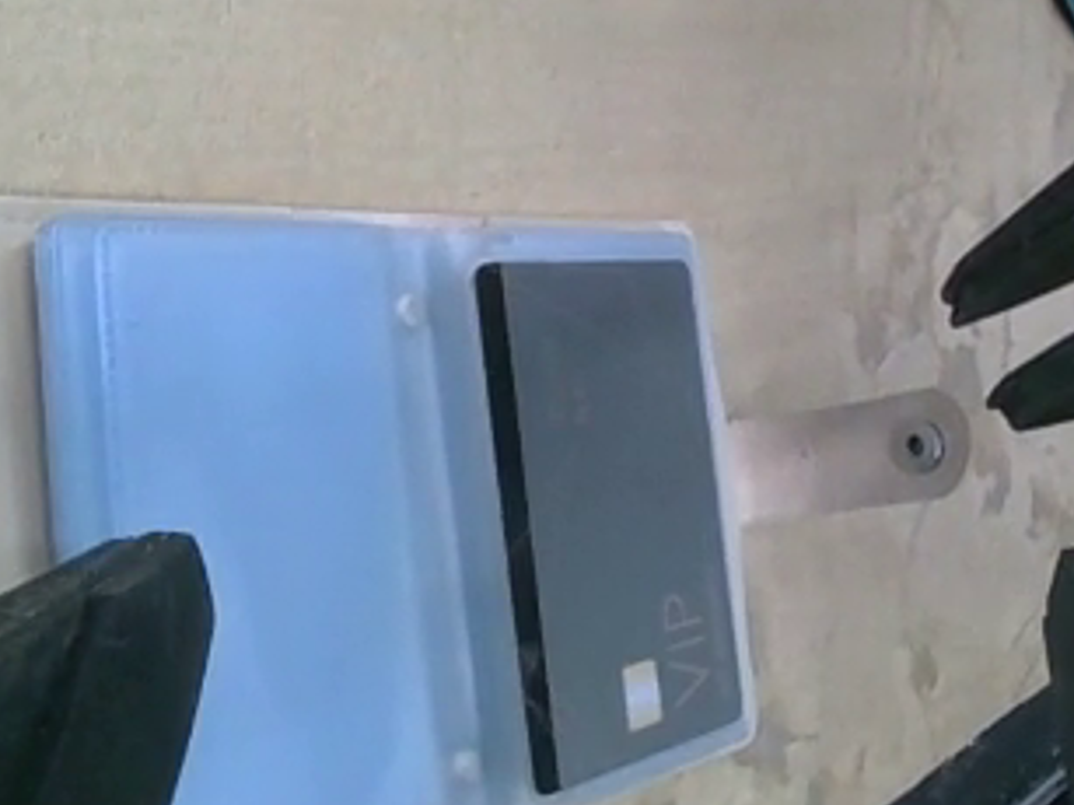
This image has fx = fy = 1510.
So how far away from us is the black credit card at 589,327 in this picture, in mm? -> 262 millimeters, roughly.
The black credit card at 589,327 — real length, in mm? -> Best guess, 85 millimeters.
